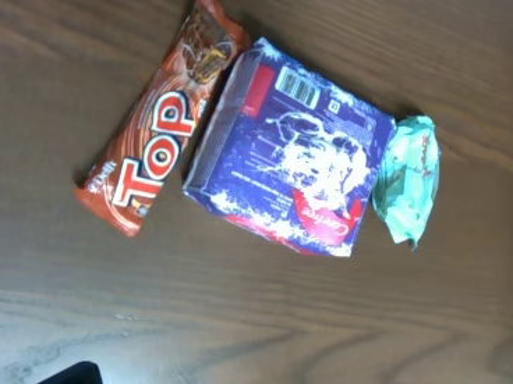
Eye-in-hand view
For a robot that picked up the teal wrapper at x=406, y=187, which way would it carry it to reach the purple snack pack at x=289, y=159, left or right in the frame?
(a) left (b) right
(a) left
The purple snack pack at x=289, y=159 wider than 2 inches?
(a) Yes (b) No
(a) Yes
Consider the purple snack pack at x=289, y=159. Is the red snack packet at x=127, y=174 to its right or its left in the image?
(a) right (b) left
(b) left
